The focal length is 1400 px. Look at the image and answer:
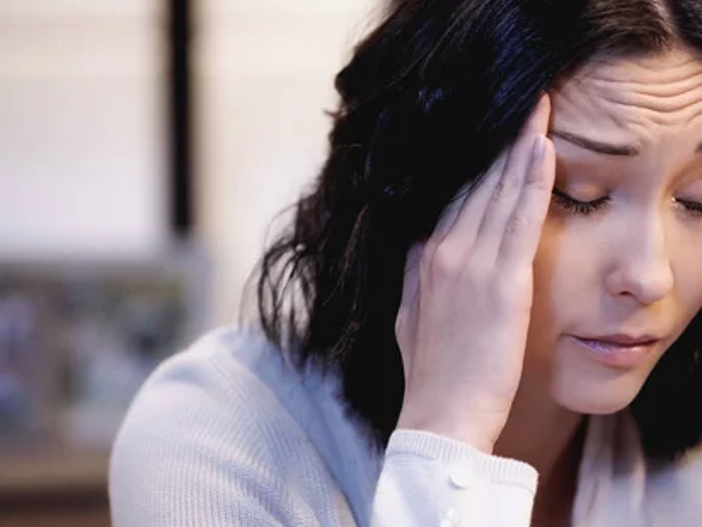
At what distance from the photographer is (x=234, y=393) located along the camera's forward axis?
131 centimetres

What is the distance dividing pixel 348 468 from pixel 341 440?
0.03m

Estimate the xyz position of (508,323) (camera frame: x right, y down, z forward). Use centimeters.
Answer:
(13, 5, 112)

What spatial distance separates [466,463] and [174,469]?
27 centimetres

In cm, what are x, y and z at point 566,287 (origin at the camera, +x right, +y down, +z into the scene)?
(18, 2, 114)

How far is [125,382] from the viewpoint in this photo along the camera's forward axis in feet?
8.95

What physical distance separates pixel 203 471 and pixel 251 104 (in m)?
1.74

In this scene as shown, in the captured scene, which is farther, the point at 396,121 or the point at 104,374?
the point at 104,374

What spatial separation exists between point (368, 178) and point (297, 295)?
0.24 meters

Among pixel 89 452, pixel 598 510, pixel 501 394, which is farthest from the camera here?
pixel 89 452

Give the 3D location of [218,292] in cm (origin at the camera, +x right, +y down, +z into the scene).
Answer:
(-27, 6, 285)

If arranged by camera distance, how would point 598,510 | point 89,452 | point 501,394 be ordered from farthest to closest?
1. point 89,452
2. point 598,510
3. point 501,394

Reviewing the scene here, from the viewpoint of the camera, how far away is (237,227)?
9.58 feet

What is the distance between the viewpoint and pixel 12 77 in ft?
9.35

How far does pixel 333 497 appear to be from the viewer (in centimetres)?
126

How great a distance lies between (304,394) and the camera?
133 cm

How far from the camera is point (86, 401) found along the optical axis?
2717mm

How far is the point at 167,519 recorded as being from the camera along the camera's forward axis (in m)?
1.19

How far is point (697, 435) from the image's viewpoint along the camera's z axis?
1401 millimetres

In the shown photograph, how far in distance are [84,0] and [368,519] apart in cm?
184

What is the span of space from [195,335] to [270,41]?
0.63 m

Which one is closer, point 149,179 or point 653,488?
point 653,488

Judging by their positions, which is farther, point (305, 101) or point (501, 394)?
point (305, 101)
